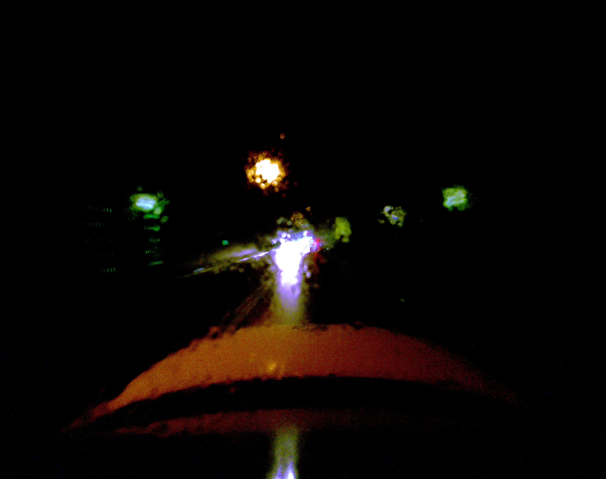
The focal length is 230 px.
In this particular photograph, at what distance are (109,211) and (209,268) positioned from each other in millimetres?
5093

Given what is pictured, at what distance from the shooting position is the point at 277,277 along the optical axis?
927 cm

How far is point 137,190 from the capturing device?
8.69 meters

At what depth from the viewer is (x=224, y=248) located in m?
17.7

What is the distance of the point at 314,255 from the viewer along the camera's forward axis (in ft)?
104

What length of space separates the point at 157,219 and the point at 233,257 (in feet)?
30.9

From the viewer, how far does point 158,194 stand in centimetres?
1001

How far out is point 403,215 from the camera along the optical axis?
13425 millimetres

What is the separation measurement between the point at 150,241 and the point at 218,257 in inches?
267

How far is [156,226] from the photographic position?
9324mm

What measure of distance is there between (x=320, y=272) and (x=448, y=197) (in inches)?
997

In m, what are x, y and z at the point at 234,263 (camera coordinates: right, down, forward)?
(-4.86, 1.66, 15.14)

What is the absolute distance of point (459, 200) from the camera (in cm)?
881

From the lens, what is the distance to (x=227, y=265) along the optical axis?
13904mm

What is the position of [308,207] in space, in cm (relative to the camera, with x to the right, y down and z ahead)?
(22, -439, 3330)

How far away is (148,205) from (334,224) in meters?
26.5

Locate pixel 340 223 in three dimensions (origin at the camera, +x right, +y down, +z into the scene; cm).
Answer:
(481, -213, 3320)
